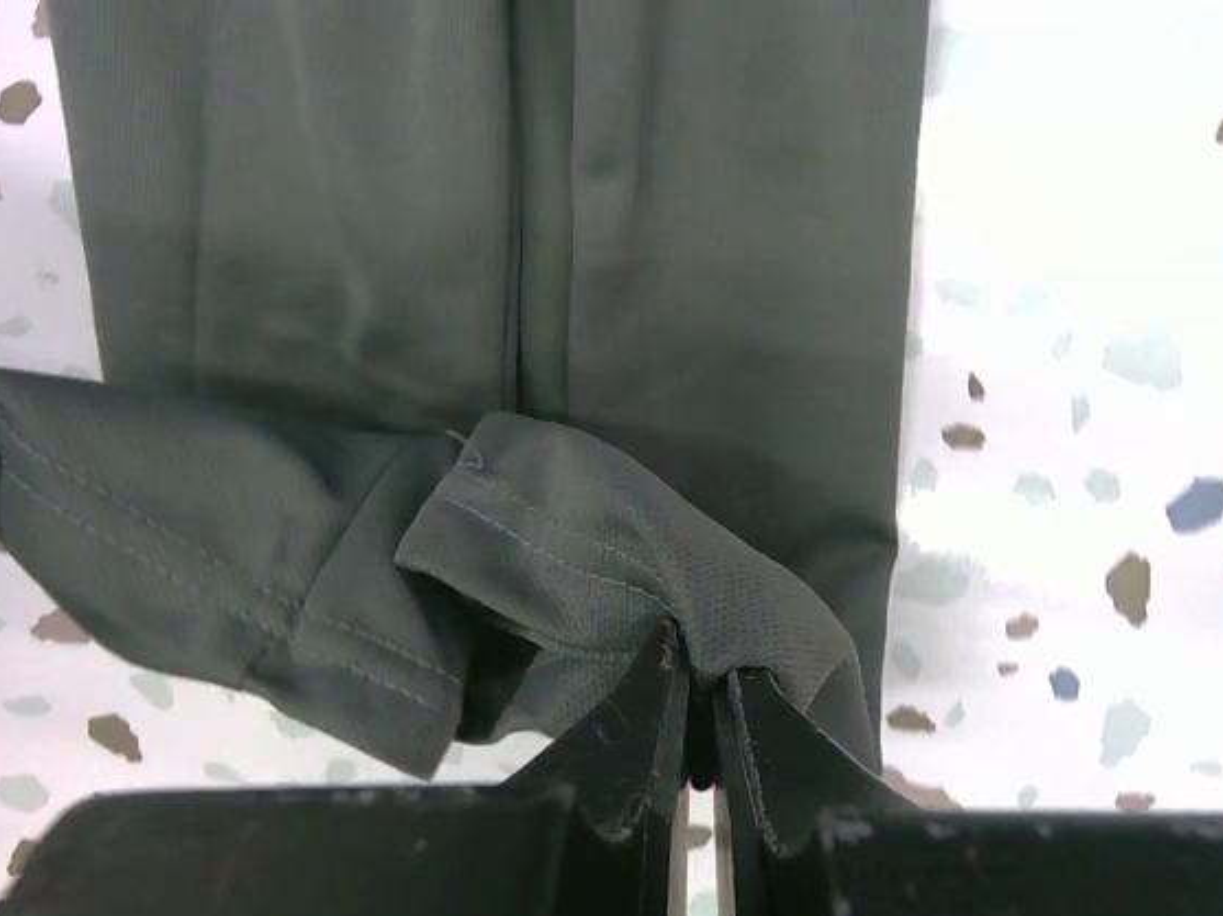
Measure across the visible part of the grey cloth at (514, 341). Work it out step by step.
Physical size ~ 21.3 cm
Edges: (94, 317), (901, 364)
Size in pixels = sqrt((901 - 94)**2 + (364 - 317)**2) = 808 px
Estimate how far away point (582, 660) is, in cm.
15.2
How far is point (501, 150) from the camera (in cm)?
19.5
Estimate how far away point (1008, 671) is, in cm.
23.1
